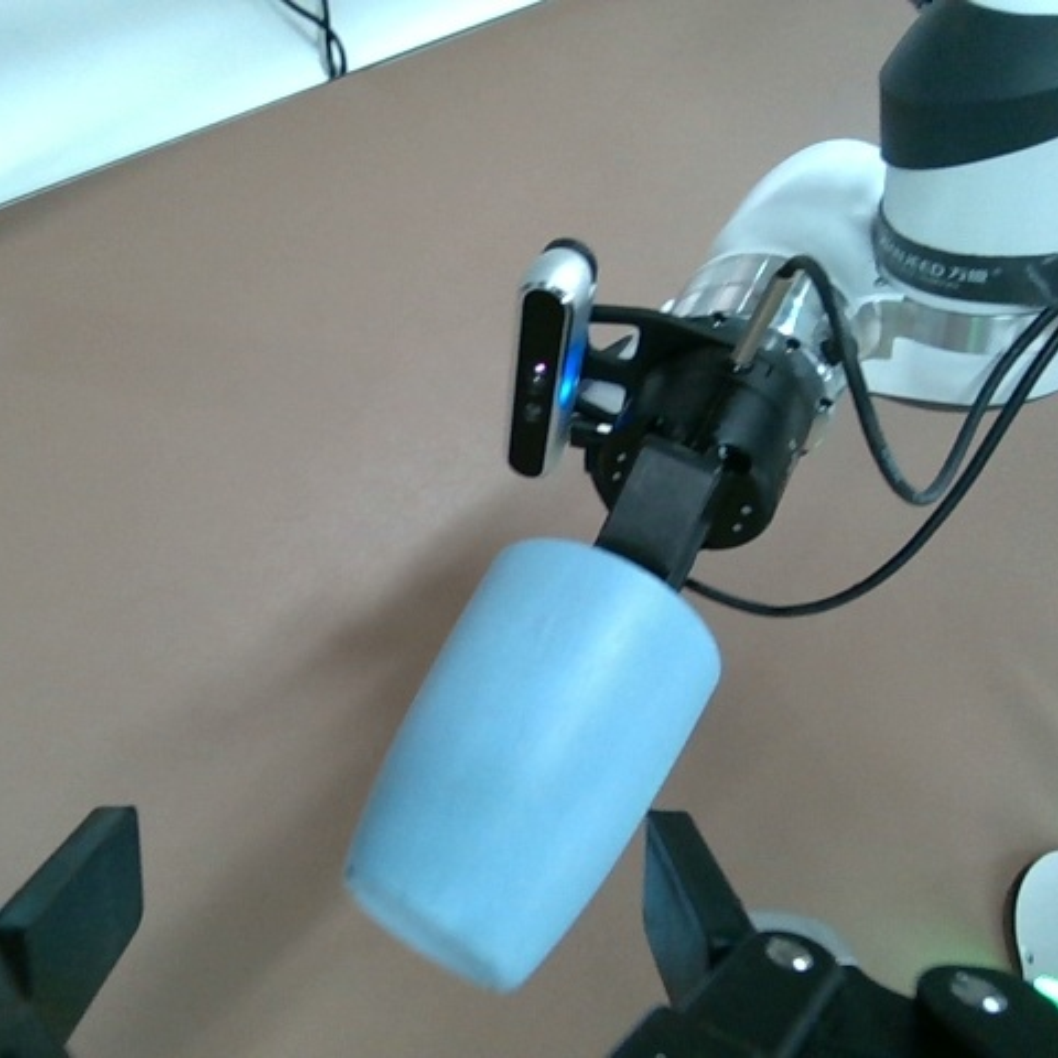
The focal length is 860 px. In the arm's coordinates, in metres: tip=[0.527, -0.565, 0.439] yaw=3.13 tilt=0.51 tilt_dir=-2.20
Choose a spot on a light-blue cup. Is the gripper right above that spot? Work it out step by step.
Light-blue cup: at (574, 677)
Where the gripper would land: (372, 858)
Error right in the image ≈ 0.042 m
Error up in the image ≈ 0.037 m
Image right, in the arm's axes = (cos(yaw), sin(yaw)) = (cos(3.13), sin(3.13)) = (-1.000, 0.012)
Image up, in the arm's axes = (-sin(yaw), cos(yaw)) = (-0.012, -1.000)
Move = error right × image right + error up × image up = 0.042 × (-1.000, 0.012) + 0.037 × (-0.012, -1.000) = (-0.042, -0.036) m
New position = tip + move = (0.527, -0.565) + (-0.042, -0.036) = (0.485, -0.601) m
Length of the move = √((-0.042)² + (-0.036)²) = 0.055 m
Lined up (within 0.02 m)? 0.055 ≥ 0.02, so no
